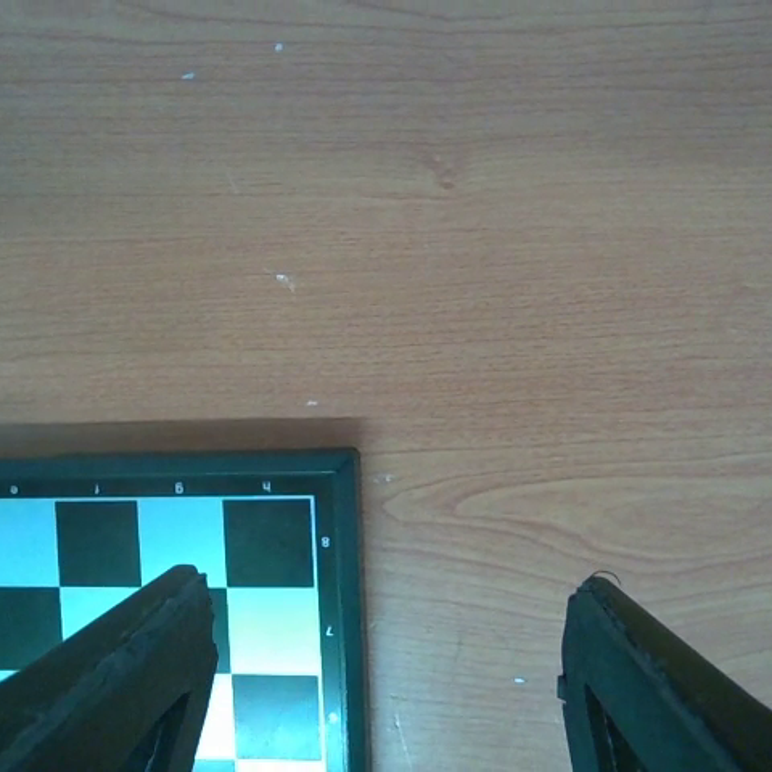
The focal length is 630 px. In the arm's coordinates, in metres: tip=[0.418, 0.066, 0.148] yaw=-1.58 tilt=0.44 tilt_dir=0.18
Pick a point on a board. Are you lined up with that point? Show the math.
Board: pixel (61, 537)
Spot straight below the gripper: (428, 471)
Offset right in the image ≈ -0.132 m
Offset up in the image ≈ -0.025 m
Image right, in the arm's axes = (cos(yaw), sin(yaw)) = (cos(-1.58), sin(-1.58)) = (-0.009, -1.000)
Image up, in the arm's axes = (-sin(yaw), cos(yaw)) = (1.000, -0.009)
Move = offset right * image right + offset up * image up = -0.132 * (-0.009, -1.000) + (-0.025) * (1.000, -0.009) = (-0.024, 0.132) m
Goal = tip + move = (0.418, 0.066) + (-0.024, 0.132) = (0.394, 0.198) m
Distance to move = sqrt((-0.024)^2 + 0.132^2) = 0.134 m
Lined up (within 0.02 m)? 0.134 >= 0.02, so no
